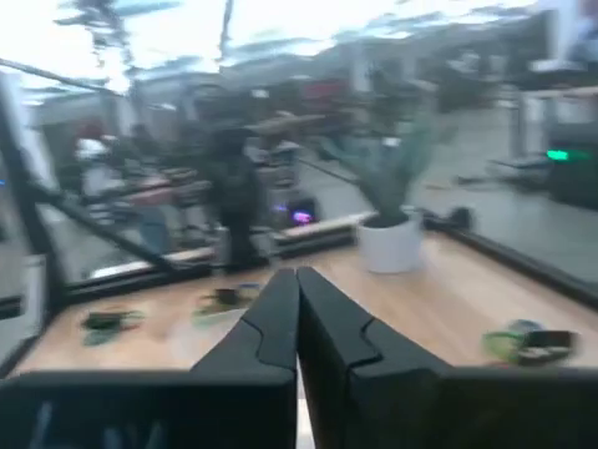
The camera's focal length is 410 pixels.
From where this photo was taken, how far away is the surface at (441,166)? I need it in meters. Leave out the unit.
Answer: 3.706
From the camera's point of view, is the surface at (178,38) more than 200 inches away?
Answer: nope
